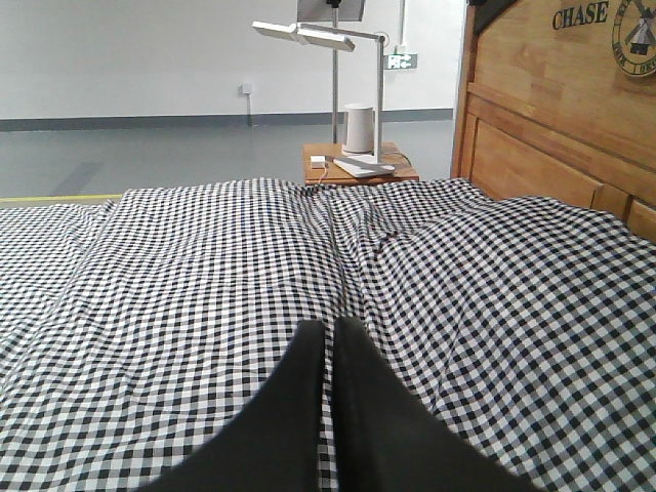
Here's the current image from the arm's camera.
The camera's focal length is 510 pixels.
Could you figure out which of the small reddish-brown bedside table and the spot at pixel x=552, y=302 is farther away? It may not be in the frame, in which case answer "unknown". small reddish-brown bedside table
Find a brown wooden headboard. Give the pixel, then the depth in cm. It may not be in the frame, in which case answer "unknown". x=555, y=114, 106 centimeters
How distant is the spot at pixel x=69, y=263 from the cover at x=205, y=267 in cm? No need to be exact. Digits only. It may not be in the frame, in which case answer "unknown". 39
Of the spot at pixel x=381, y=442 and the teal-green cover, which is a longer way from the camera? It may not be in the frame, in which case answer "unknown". unknown
